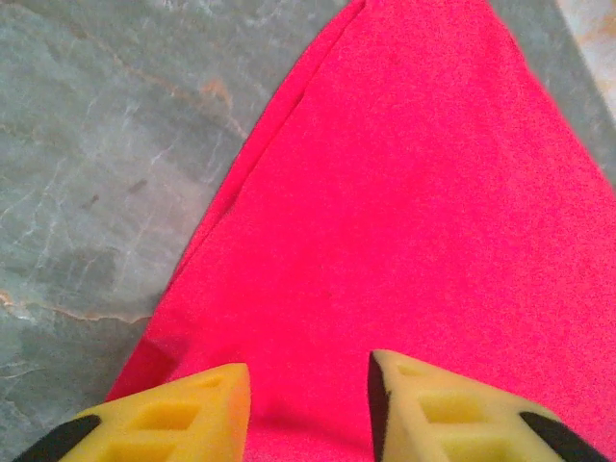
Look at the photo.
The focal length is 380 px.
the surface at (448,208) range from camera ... 30.1 centimetres
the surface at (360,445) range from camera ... 23.3 centimetres
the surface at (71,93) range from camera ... 18.4 centimetres
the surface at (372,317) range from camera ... 25.4 centimetres
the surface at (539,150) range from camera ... 38.1 centimetres
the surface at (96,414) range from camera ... 6.5 centimetres
